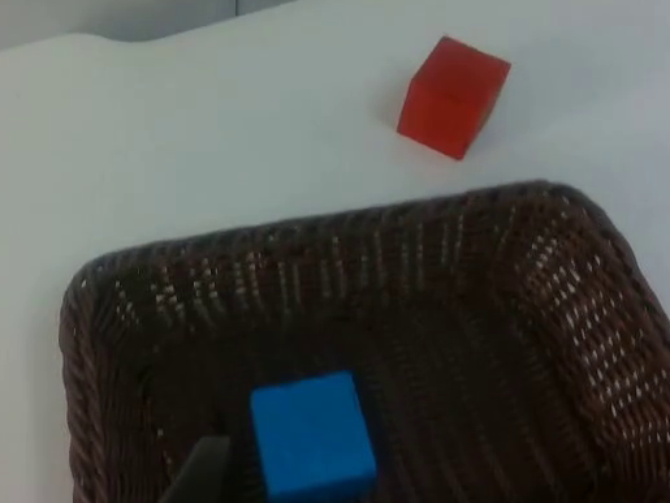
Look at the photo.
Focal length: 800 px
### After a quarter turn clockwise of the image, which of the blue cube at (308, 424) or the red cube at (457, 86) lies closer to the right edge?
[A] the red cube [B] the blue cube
A

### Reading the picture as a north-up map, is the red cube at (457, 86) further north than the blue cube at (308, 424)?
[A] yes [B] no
A

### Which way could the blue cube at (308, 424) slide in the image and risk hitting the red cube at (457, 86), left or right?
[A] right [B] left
A

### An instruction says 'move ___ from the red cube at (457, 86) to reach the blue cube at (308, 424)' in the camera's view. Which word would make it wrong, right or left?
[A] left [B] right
B

